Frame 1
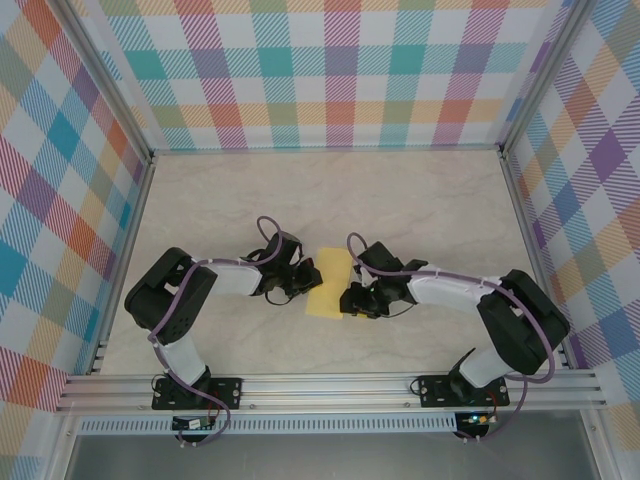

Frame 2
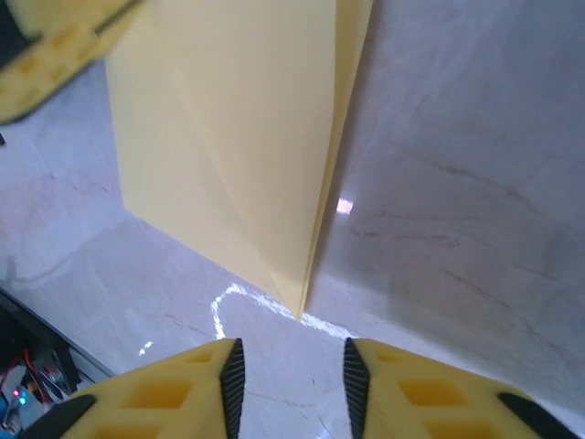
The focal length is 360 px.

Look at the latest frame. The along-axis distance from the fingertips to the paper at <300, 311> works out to 0.028 metres.
